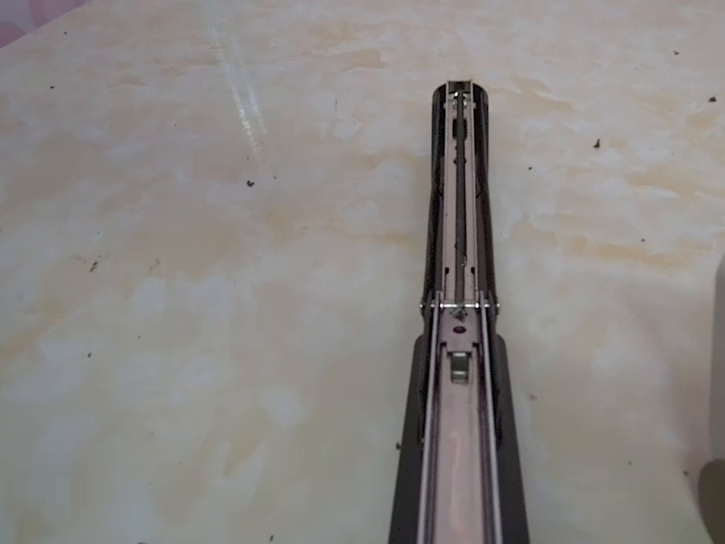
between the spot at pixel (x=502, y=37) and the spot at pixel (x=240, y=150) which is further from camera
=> The spot at pixel (x=502, y=37)
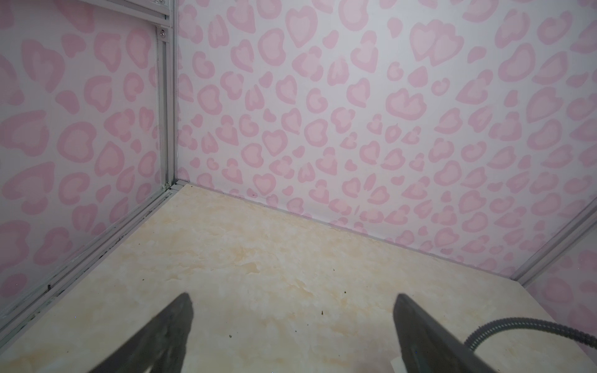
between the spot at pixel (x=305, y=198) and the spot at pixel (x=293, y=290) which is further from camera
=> The spot at pixel (x=305, y=198)
